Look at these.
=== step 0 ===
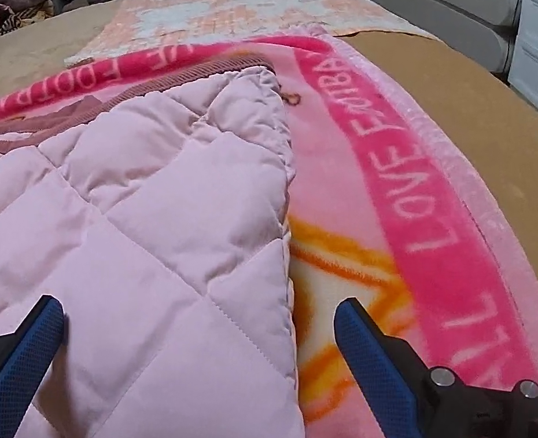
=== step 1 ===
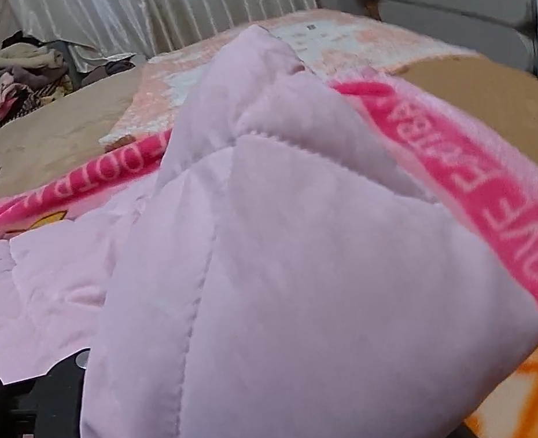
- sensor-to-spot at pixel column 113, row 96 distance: 104 cm.
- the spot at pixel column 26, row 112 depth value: 156 cm.
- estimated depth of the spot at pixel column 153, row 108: 77 cm.
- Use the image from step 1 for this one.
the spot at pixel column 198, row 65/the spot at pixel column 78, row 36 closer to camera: The spot at pixel column 198, row 65.
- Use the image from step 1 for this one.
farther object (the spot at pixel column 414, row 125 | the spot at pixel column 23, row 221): The spot at pixel column 23, row 221.
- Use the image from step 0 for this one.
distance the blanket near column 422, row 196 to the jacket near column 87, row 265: 28 cm.
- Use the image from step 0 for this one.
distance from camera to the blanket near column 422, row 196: 30 cm.
